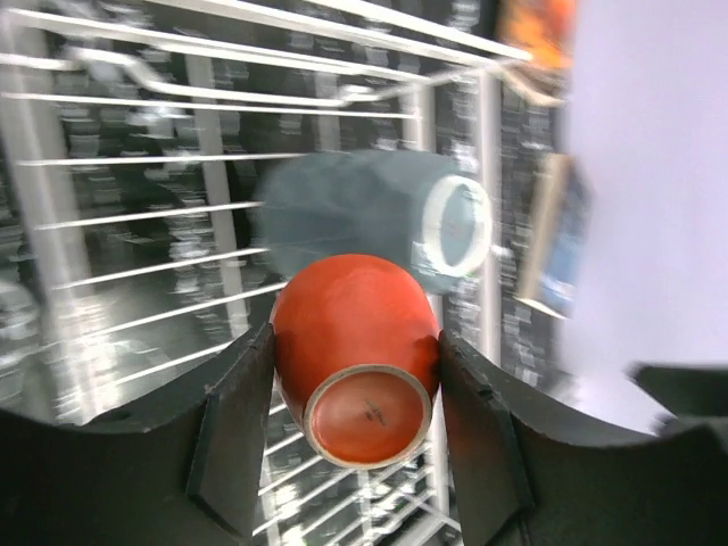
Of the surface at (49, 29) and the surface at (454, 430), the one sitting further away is the surface at (49, 29).
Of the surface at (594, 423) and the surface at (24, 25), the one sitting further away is the surface at (24, 25).
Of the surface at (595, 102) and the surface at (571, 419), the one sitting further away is the surface at (595, 102).
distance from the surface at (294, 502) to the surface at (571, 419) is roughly 34.7cm
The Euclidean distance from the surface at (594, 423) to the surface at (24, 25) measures 28.3cm.
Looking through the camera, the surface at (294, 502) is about 36.6cm away.
